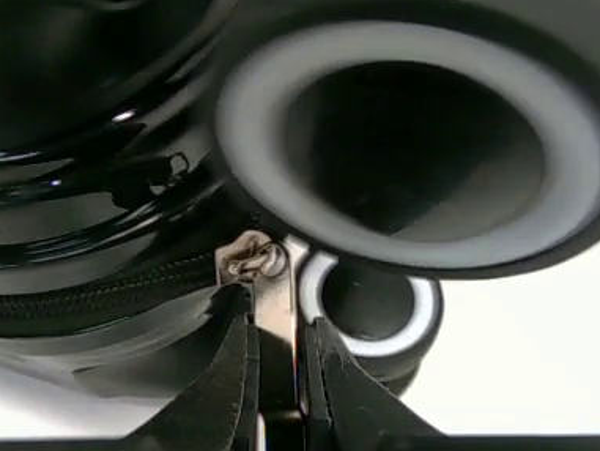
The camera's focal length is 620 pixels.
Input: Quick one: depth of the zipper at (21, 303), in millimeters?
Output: 168mm
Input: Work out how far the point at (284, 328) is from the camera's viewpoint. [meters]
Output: 0.136m
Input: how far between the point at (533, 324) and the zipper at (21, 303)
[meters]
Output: 0.192m
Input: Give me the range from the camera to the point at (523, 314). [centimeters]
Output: 25.4cm
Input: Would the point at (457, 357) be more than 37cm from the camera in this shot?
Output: nope
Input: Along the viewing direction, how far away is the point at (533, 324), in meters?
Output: 0.253m
